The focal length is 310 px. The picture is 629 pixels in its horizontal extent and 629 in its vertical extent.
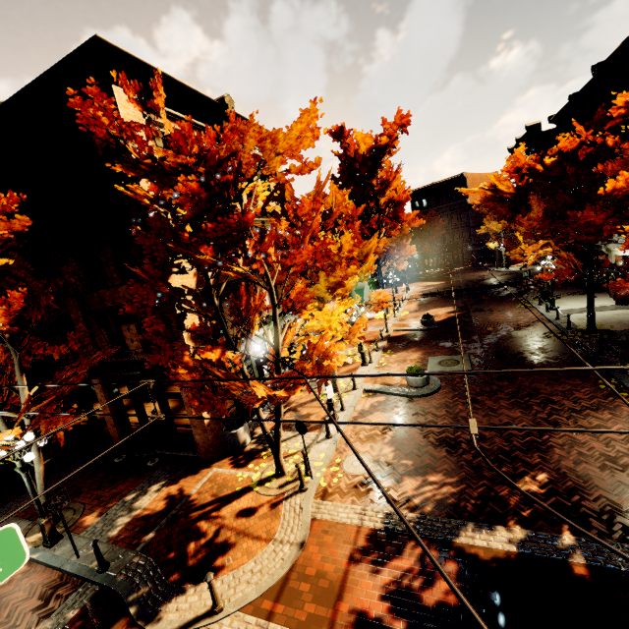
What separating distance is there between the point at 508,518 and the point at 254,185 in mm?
11183

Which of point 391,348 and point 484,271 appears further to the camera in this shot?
point 484,271

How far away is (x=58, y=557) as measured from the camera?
28.9ft

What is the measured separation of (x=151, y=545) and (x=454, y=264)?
52494 mm

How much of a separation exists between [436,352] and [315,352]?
12572 mm

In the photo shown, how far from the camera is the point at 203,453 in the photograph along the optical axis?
39.8ft

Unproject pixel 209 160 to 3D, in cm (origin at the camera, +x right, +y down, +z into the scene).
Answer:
(-245, -359, 735)

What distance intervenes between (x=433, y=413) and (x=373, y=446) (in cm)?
301

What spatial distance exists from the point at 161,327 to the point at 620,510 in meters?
12.0

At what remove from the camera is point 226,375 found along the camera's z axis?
8.62 m

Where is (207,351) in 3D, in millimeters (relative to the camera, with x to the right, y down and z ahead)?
(-2826, 977, 8336)

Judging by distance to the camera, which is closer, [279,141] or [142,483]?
[279,141]

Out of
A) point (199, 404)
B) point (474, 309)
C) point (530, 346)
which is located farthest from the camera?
point (474, 309)

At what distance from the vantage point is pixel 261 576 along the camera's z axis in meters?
7.24

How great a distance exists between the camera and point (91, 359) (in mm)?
9914

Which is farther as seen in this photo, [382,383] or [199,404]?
[382,383]

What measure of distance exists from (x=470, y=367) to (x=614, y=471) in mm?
7647

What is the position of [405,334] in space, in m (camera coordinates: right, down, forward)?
(6.63, 1.47, 22.95)

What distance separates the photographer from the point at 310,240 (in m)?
13.6

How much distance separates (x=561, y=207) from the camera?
49.9 ft

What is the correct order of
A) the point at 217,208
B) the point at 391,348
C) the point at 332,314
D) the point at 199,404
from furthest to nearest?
1. the point at 391,348
2. the point at 332,314
3. the point at 199,404
4. the point at 217,208

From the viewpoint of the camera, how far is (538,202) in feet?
71.6

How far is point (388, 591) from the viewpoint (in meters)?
6.44
